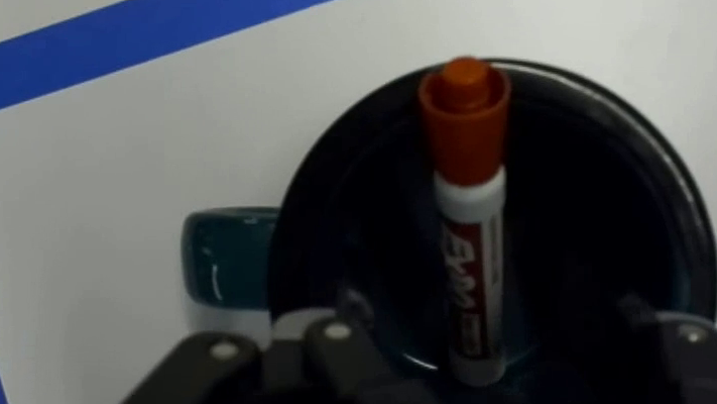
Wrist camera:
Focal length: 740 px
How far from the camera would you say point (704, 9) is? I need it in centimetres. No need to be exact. approximately 26 centimetres
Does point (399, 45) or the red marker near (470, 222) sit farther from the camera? point (399, 45)
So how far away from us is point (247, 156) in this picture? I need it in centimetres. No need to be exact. approximately 26 centimetres
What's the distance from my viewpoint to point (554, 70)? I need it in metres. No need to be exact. approximately 0.17 metres
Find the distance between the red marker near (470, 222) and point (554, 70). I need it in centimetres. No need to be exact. approximately 4 centimetres
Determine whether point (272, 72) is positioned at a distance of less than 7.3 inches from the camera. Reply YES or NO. NO
